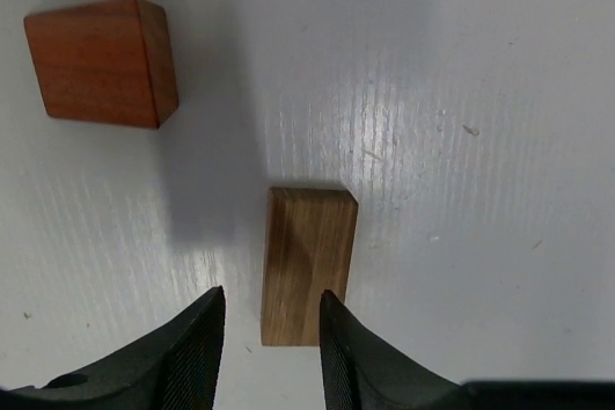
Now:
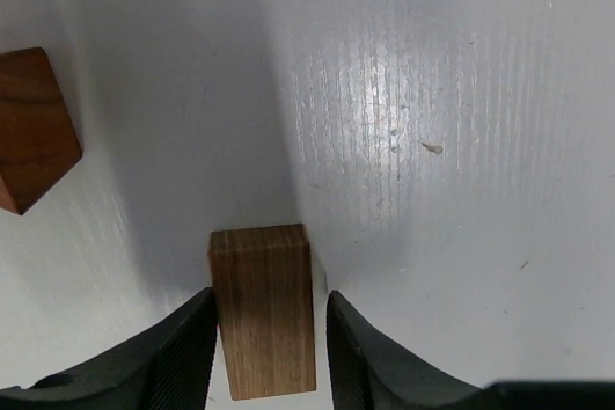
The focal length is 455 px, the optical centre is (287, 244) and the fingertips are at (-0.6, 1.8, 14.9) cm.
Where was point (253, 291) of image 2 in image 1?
[303, 240]
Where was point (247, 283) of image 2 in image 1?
[299, 231]
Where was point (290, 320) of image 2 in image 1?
[329, 272]
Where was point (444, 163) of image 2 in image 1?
[479, 145]
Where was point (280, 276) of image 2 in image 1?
[329, 229]
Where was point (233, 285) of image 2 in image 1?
[287, 231]
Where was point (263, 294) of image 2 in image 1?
[311, 244]
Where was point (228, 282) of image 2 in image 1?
[284, 227]
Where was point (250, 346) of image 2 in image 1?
[290, 293]
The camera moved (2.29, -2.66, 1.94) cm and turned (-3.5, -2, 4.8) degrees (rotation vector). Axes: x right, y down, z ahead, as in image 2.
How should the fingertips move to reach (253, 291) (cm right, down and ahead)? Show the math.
Match in image 1: (303, 240)
Lens distortion: small
Corrected for the turn = (303, 240) rotated by (3.5, 2, -4.8) degrees = (317, 210)
Disparity in y = 210 − 291 = -81 px
Pixels from centre = 210 − 244 = -34 px
Depth = (focal length × move down − pixels from centre × move ahead) ÷ disparity = (455 × (-2.66) − (-34) × 1.94) ÷ (-81) = (-1210.3 − (-65.96)) ÷ (-81) = -1144.34 ÷ (-81) = 14.1 cm
Right of the camera = (x − centre x) × depth ÷ focal length = (253 − 287) × 14.1 ÷ 455 = -1.1 cm
Down from the camera = (y − centre y) × depth ÷ focal length = (291 − 244) × 14.1 ÷ 455 = 1.5 cm
Offset = (right, down, depth) − fingertips = (-1.1, 1.5, 14.1) − (-0.6, 1.8, 14.9) = (-0.5, -0.3, -0.8) cm
Between the fingers? yes
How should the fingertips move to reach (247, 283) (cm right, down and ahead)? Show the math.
Match in image 1: (299, 231)
Lens distortion: small
Corrected for the turn = (299, 231) rotated by (3.5, 2, -4.8) degrees = (313, 201)
Disparity in y = 201 − 283 = -82 px
Pixels from centre = 201 − 244 = -43 px
Depth = (focal length × move down − pixels from centre × move ahead) ÷ disparity = (455 × (-2.66) − (-43) × 1.94) ÷ (-82) = (-1210.3 − (-83.42)) ÷ (-82) = -1126.88 ÷ (-82) = 13.7 cm
Right of the camera = (x − centre x) × depth ÷ focal length = (247 − 287) × 13.7 ÷ 455 = -1.2 cm
Down from the camera = (y − centre y) × depth ÷ focal length = (283 − 244) × 13.7 ÷ 455 = 1.2 cm
Offset = (right, down, depth) − fingertips = (-1.2, 1.2, 13.7) − (-0.6, 1.8, 14.9) = (-0.6, -0.6, -1.2) cm
Between the fingers? maybe
